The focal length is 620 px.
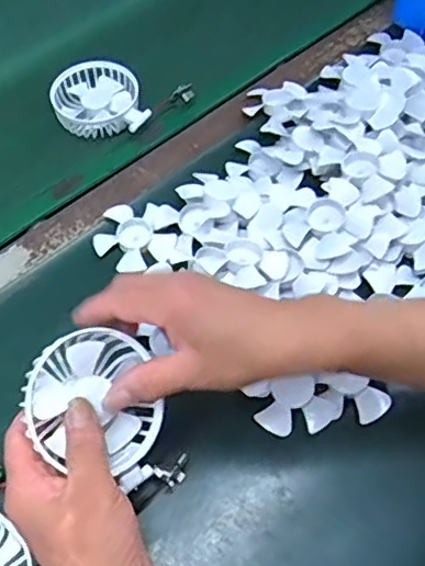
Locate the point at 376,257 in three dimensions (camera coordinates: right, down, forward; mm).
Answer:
(135, -22, 522)

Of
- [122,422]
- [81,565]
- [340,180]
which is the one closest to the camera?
[81,565]

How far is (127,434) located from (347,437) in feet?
0.572

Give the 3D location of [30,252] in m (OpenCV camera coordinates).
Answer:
(-0.165, -0.027, 0.546)

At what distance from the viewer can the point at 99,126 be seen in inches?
24.10

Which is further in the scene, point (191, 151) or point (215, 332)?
point (191, 151)

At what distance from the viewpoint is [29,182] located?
24.97 inches

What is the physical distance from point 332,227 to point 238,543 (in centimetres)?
25.7

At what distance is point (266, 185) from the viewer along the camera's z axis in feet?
1.881

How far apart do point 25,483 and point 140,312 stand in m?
0.118

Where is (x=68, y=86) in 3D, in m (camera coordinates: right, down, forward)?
(-0.154, -0.211, 0.639)

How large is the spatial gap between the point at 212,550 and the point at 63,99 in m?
0.454

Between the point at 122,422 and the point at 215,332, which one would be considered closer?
the point at 215,332

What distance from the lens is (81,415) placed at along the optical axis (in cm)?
37.4

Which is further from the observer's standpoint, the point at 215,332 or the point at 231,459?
the point at 231,459

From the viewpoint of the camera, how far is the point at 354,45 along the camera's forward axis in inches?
27.28

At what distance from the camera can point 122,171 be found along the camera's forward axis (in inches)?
23.48

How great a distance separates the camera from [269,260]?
51.4 centimetres

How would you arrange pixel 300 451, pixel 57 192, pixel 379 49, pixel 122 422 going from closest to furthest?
pixel 122 422, pixel 300 451, pixel 57 192, pixel 379 49

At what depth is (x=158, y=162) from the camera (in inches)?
23.65

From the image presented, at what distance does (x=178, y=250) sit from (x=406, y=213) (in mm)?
199

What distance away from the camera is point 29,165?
62.9 centimetres

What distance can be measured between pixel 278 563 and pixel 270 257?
0.226 m
